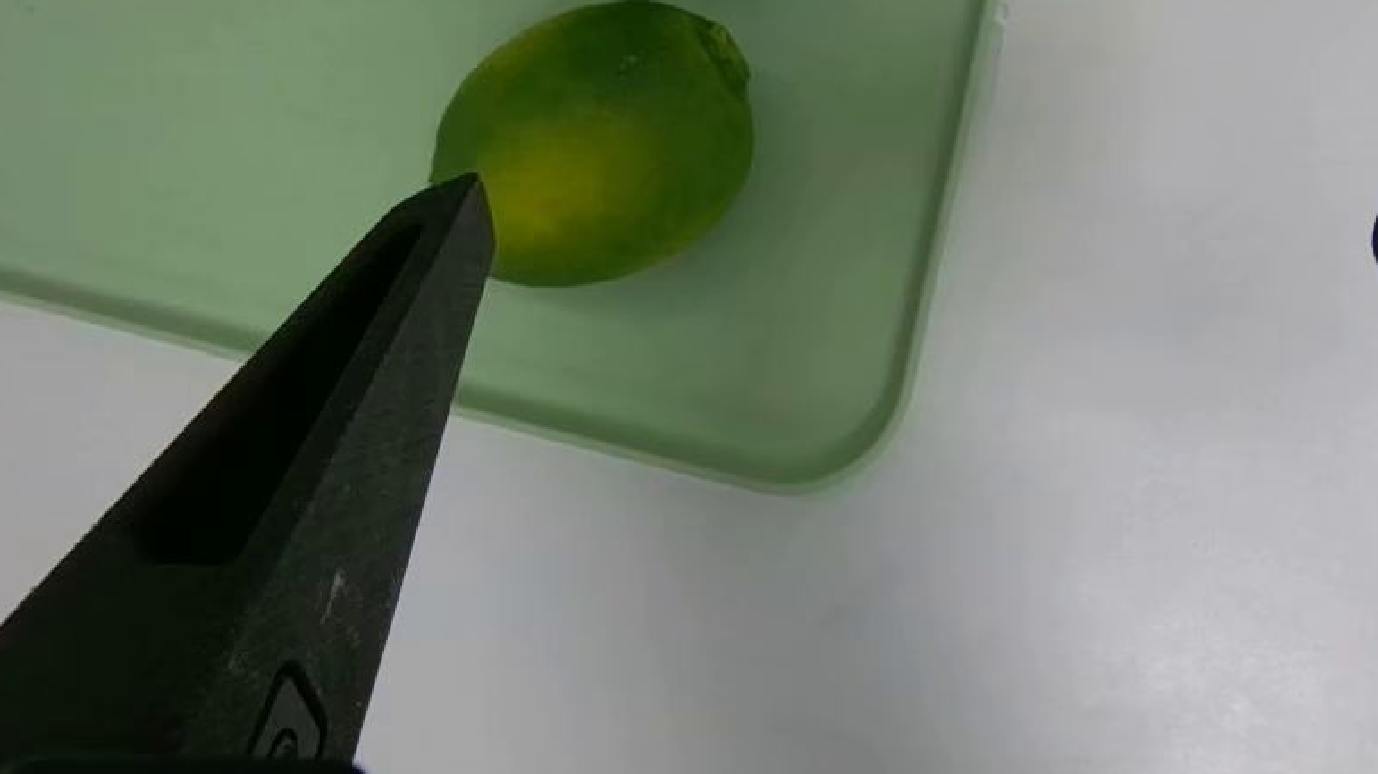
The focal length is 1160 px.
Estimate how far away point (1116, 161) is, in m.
0.311
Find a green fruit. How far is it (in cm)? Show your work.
Pixel: (601, 131)
Opposite edges: (538, 25), (663, 260)
Apparent size = sqrt((663 - 538)**2 + (260 - 25)**2) = 266 px
Real size ~ 6.3 cm
Distance = focal length * real size / apparent size = 1160 * 6.3 / 266 = 27.5 cm
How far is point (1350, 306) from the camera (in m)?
0.301
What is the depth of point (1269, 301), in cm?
30.4
